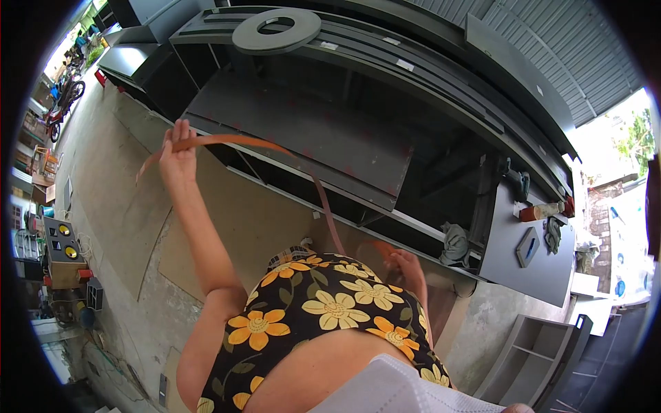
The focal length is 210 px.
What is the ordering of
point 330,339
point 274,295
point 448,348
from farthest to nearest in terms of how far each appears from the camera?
point 448,348 → point 274,295 → point 330,339

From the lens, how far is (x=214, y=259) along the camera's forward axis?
1.054ft

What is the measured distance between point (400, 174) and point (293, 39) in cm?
60.6

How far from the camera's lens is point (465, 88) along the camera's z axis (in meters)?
0.594

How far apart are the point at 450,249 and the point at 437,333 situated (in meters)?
0.896

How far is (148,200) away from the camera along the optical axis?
3.659 ft

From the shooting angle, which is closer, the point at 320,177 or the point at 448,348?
the point at 320,177

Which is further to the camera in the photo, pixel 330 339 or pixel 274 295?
pixel 274 295

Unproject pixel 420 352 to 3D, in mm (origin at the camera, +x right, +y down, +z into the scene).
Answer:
(106, 185, 210)

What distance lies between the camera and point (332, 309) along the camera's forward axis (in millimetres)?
234

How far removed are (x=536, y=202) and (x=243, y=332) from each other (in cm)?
102.7

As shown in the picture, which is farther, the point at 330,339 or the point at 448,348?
the point at 448,348

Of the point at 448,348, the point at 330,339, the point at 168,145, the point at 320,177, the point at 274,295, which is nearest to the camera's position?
the point at 330,339

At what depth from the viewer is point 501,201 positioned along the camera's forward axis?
1.938ft

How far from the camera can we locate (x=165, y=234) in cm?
116.1

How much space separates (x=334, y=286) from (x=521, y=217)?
77.6 cm

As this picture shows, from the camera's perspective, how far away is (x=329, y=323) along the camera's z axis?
21.3 cm

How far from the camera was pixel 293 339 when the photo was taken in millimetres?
183

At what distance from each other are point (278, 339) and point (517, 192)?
0.875m

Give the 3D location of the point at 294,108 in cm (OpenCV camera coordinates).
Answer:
(-17.2, -40.2, 78.5)

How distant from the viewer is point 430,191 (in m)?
1.322

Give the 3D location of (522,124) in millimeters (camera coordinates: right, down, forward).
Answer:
(772, -347, 584)

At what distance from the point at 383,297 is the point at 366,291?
2.8 cm
